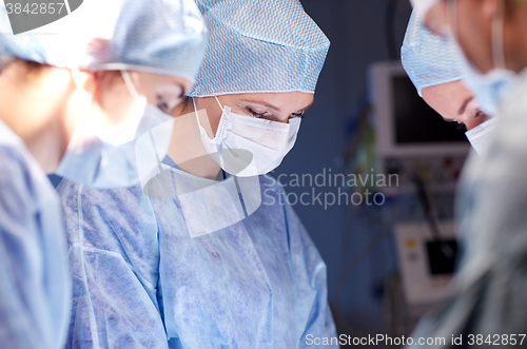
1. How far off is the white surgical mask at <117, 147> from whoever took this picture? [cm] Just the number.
102
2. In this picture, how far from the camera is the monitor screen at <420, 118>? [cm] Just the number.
193
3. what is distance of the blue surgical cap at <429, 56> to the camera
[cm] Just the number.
113
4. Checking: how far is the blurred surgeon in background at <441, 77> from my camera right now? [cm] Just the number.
113
